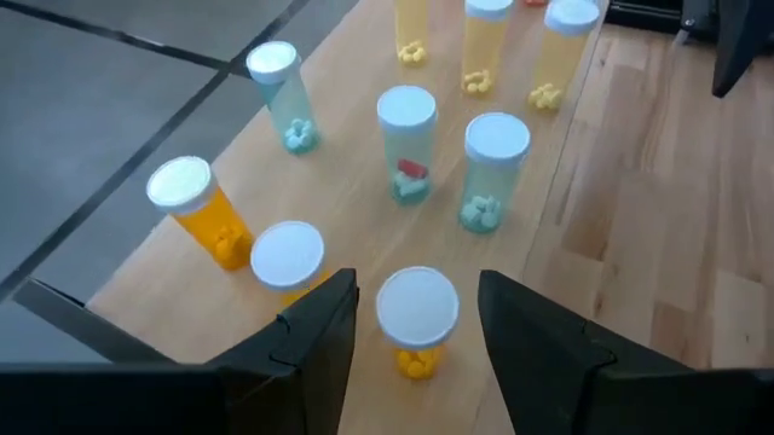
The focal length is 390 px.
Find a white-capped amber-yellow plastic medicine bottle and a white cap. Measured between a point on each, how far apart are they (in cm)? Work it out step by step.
White-capped amber-yellow plastic medicine bottle: at (571, 19), depth ≈ 20.3 cm
White cap: at (417, 300), depth ≈ 12.5 cm
Offset across the image ≈ 15.6 cm
Depth offset = 20.3 − 12.5 = 7.8 cm
Straight-line distance = √(offset across the image² + depth offset²) = √(15.6² + 7.8²) = 17.4 cm
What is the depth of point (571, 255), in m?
0.353
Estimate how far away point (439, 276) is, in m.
0.130
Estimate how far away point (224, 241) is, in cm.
18.3
